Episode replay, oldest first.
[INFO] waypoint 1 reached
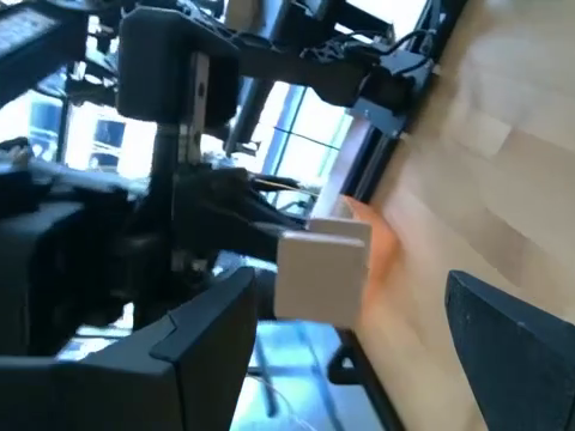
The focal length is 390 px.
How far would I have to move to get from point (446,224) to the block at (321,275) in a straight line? 15.6 inches
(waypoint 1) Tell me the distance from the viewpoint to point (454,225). 19.1 inches
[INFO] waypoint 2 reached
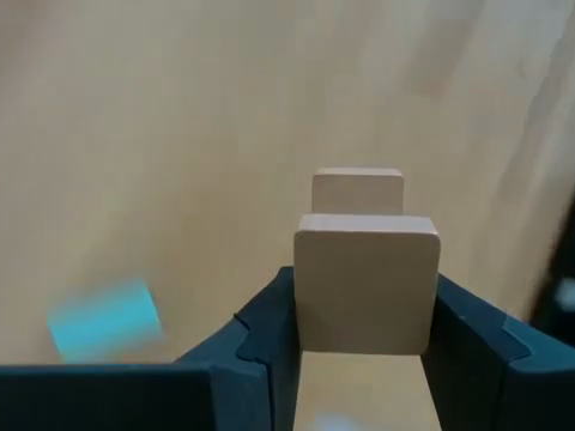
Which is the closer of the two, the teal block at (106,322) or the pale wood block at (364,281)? the pale wood block
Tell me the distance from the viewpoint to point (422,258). 3.3 inches
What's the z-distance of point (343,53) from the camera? 12.8 inches
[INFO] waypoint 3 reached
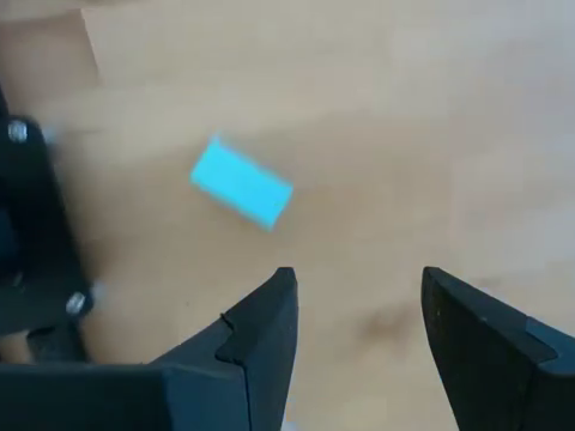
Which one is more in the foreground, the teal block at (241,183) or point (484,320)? point (484,320)
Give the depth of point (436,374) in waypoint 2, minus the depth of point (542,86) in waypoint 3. -7.1 inches
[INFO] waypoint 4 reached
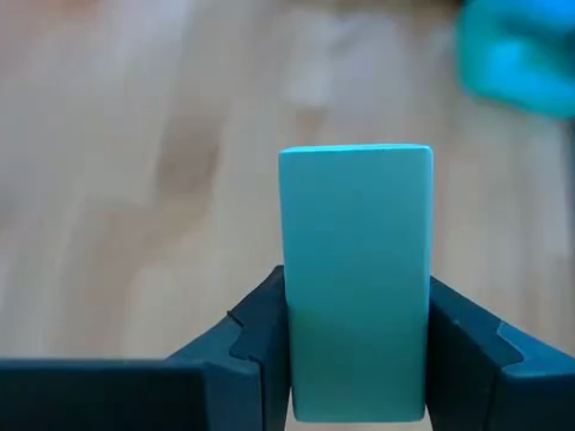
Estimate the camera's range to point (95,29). 13.9 inches
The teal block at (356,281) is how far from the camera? 3.3 inches
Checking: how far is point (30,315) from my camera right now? 11.2 inches
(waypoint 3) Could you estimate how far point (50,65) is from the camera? 9.6 inches
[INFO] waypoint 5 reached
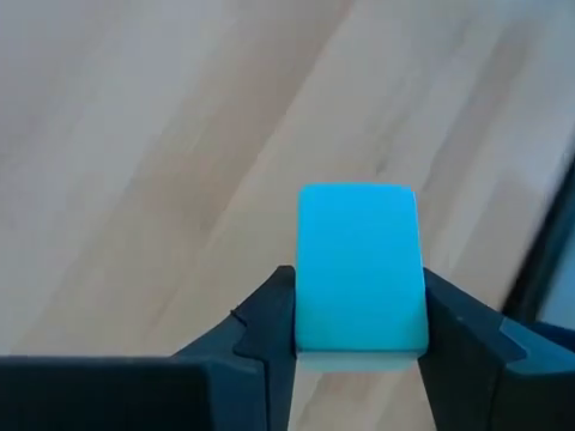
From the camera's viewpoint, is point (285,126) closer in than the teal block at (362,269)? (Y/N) N
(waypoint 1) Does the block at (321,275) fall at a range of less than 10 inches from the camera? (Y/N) Y
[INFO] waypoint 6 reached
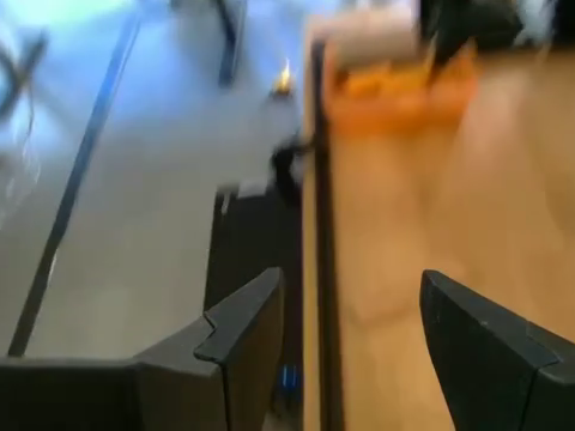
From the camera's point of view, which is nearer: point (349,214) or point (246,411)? point (246,411)
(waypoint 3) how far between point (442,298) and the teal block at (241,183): 7.3 inches
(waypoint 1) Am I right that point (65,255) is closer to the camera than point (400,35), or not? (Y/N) Y
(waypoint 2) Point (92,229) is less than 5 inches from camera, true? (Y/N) N
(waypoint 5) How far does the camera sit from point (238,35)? 8.5 inches
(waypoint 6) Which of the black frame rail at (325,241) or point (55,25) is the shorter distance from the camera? the black frame rail at (325,241)
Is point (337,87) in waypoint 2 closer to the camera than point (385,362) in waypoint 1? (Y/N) Y
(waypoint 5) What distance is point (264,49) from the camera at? 8.6 inches
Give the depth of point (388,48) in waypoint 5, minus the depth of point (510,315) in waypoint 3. 6.6 inches
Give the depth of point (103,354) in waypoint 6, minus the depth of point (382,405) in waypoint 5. 46.6 inches
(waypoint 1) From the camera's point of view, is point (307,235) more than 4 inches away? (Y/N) Y
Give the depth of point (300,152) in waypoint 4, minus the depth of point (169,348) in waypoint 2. -8.0 inches
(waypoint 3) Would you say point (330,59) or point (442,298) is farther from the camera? point (330,59)
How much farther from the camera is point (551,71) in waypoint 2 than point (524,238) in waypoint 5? 4.9 inches
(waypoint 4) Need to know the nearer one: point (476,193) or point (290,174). point (290,174)
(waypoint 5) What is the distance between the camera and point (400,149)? 9.4 inches
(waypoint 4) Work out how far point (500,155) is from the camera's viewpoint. 17.3 inches
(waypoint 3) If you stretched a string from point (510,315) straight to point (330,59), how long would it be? 8.5 inches
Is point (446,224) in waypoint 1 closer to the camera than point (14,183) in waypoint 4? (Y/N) N
